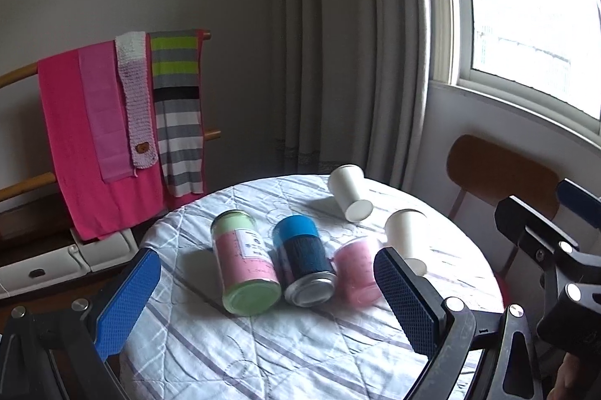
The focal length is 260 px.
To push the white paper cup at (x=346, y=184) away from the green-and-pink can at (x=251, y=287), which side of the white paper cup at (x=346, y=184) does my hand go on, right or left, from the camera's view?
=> Left
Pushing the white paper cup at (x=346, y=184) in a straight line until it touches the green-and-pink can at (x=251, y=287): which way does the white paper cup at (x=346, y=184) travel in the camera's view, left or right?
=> Left
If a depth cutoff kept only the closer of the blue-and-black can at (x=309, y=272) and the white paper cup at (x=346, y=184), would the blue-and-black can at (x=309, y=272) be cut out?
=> No
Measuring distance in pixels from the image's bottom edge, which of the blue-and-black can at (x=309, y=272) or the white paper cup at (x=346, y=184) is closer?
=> The blue-and-black can
